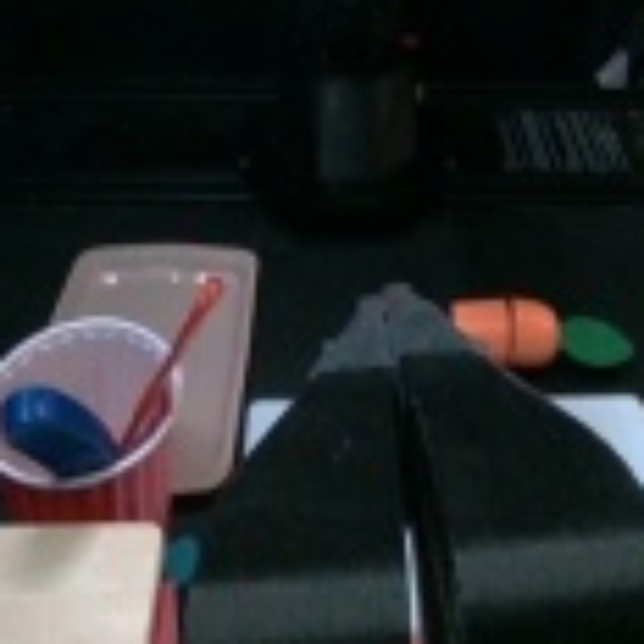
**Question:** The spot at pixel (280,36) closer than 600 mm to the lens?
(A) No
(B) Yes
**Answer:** (A) No

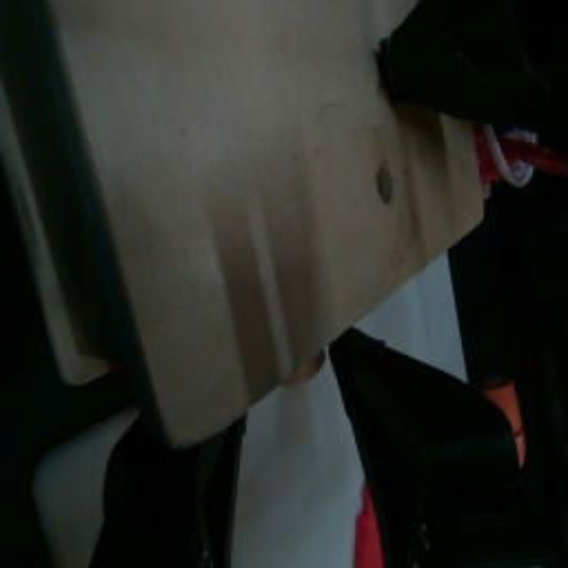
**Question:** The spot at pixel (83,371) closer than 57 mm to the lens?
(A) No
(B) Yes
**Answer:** (A) No

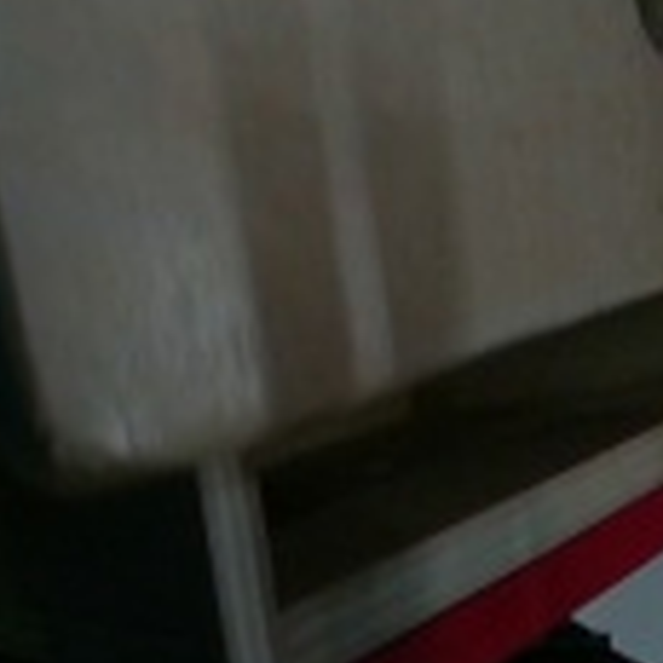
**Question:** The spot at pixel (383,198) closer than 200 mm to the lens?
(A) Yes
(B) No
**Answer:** (A) Yes

